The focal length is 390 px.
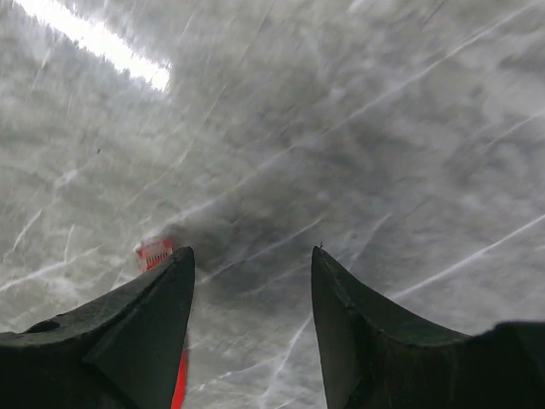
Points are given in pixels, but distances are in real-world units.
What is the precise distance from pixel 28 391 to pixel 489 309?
17.6 cm

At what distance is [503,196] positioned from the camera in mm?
146

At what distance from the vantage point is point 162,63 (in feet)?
0.402

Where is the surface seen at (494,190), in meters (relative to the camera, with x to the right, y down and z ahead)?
(0.082, -0.005, 0.145)

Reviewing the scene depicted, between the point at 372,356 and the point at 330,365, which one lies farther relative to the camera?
the point at 330,365

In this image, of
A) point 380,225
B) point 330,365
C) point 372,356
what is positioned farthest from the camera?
point 380,225

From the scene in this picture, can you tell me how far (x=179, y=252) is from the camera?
0.140m

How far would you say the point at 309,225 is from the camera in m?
0.150

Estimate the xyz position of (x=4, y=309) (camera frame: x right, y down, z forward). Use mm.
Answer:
(-117, 46, 166)

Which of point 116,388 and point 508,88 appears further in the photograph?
point 508,88

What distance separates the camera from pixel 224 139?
0.134 metres

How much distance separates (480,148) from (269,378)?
13.8cm

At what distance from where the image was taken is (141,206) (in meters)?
0.145

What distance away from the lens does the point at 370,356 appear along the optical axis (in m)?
0.064

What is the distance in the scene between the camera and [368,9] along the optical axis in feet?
0.384

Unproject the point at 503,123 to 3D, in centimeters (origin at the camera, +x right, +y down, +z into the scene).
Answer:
(7.9, -2.7, 13.4)

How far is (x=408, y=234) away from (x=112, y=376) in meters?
0.118

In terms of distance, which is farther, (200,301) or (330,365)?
(200,301)

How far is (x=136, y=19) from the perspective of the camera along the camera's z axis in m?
0.117

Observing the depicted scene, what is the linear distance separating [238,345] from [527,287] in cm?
12.8

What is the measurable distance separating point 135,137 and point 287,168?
0.054m

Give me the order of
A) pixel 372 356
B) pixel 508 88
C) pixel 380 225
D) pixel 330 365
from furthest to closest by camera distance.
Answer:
pixel 380 225 > pixel 508 88 > pixel 330 365 > pixel 372 356
